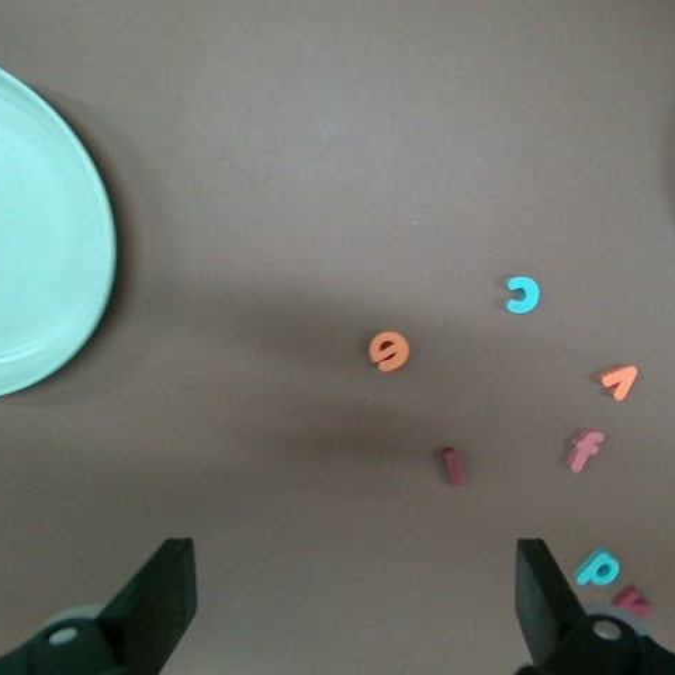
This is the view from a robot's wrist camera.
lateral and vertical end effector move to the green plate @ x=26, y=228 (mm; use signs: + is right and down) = [-207, -116]
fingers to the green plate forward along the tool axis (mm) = 167
